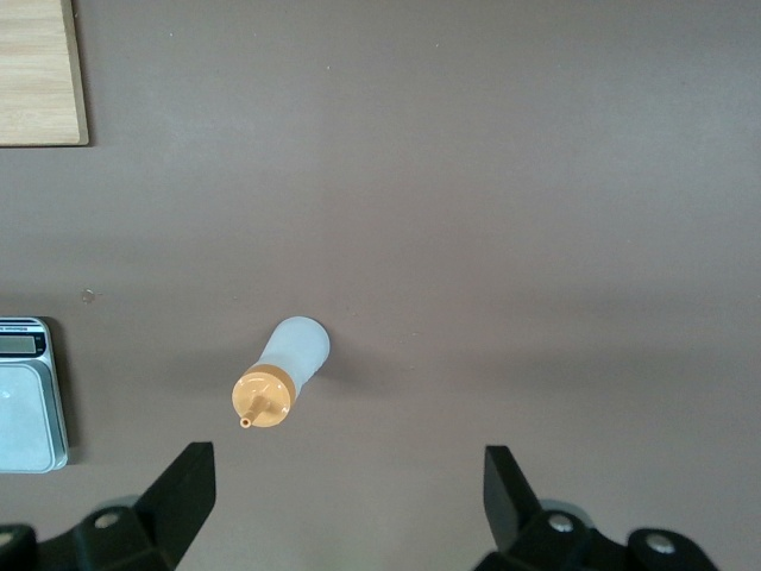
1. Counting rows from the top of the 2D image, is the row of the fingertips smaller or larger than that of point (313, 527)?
Smaller
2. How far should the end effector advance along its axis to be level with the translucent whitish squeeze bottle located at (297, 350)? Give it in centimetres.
30.6 centimetres
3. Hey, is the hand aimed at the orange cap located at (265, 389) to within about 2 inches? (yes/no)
No
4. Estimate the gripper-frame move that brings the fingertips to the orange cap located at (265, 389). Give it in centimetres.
Left: 8.9 centimetres, down: 5.6 centimetres and forward: 23.1 centimetres
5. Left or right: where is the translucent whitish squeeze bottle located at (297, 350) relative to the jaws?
Left
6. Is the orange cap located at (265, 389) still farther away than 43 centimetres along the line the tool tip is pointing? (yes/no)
No
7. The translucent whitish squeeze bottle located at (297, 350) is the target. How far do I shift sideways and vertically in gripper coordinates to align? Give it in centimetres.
Left: 7.4 centimetres and down: 4.0 centimetres
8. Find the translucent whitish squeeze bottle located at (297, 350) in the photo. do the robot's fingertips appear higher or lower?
Lower
